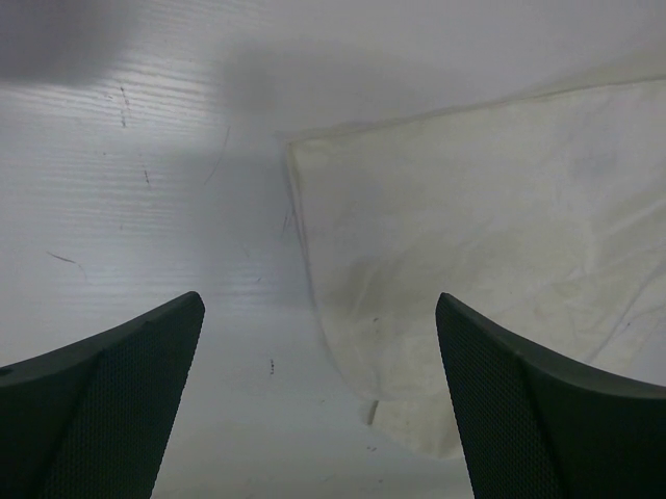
From the camera, how far is the spot at pixel [548, 409], in cm? Roughly is fine. Say it as you would aloud. Answer: Seven centimetres
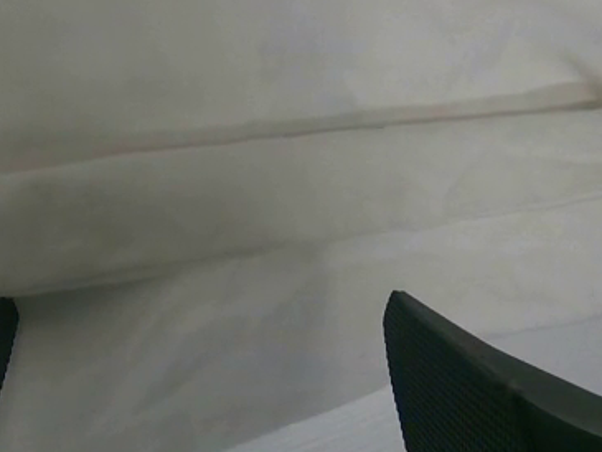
From the camera, how far is the spot at pixel [480, 56], in cm? Roughly is fine. Say it as you would aloud. Answer: Twenty-one centimetres
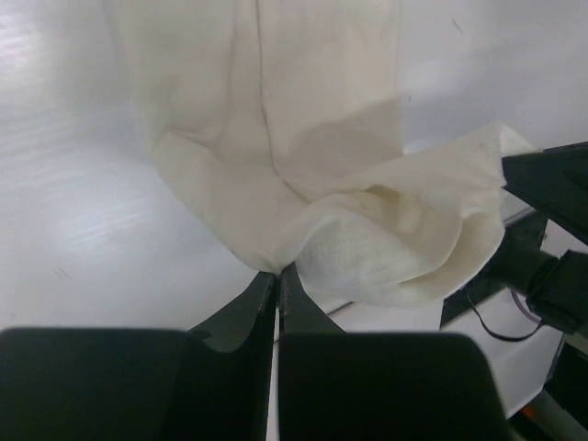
From the camera, how far is the spot at pixel [330, 230], in cm? Roughly is fine. Say it as you would aloud. Answer: Fifteen centimetres
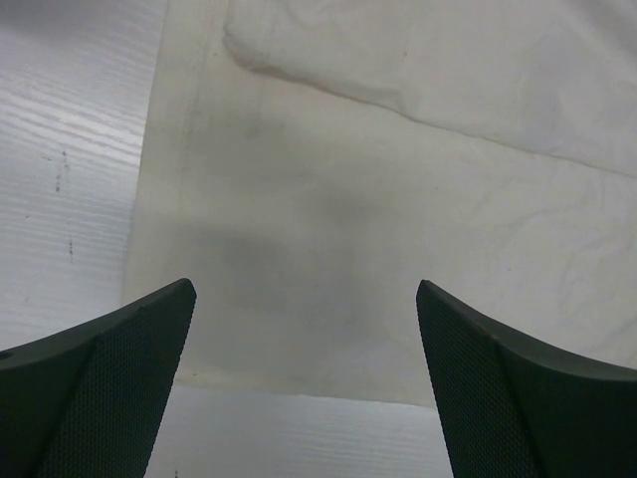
From the camera, how far is the spot at pixel [136, 238], in cm? Roughly is fine. Say it as you would aloud. Answer: Twenty centimetres
